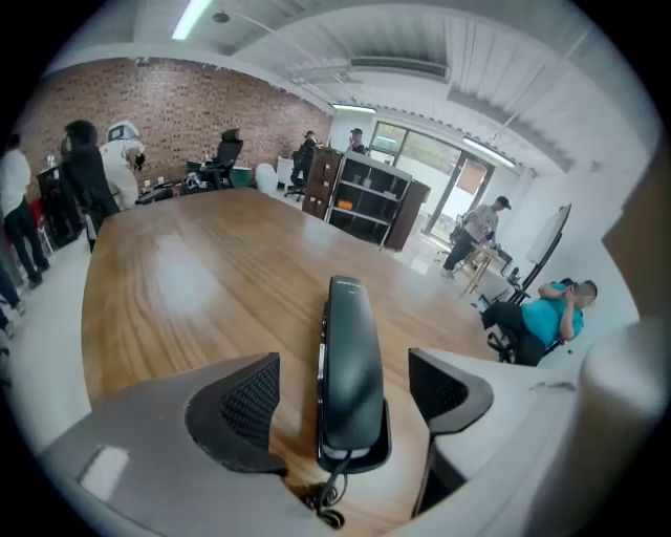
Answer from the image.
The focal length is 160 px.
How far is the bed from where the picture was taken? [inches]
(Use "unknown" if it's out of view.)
unknown
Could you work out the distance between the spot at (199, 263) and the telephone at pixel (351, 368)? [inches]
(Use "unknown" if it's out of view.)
It comes to 10.0 inches.
